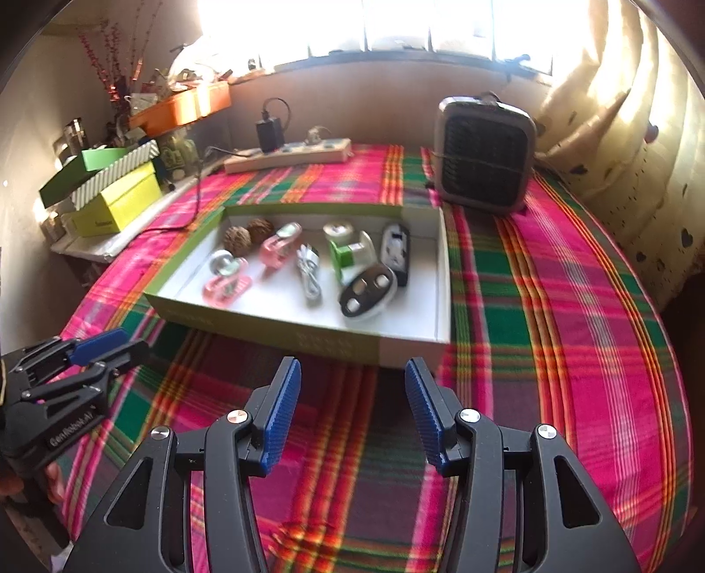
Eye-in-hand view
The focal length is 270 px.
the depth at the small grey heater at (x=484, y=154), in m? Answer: It's roughly 0.24 meters from the lens.
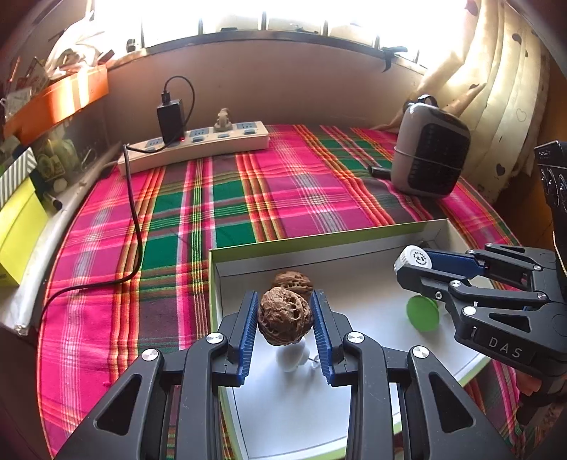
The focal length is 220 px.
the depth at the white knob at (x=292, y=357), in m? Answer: It's roughly 0.12 meters from the lens.
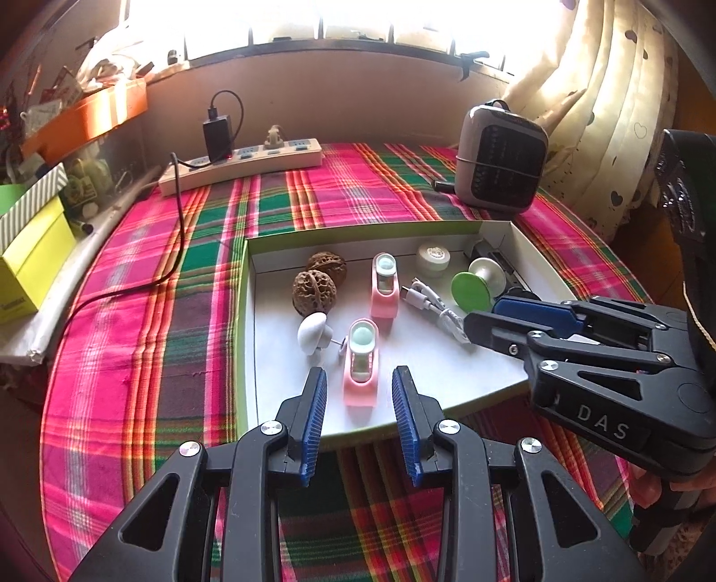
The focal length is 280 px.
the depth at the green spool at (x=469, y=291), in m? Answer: It's roughly 0.18 meters from the lens.
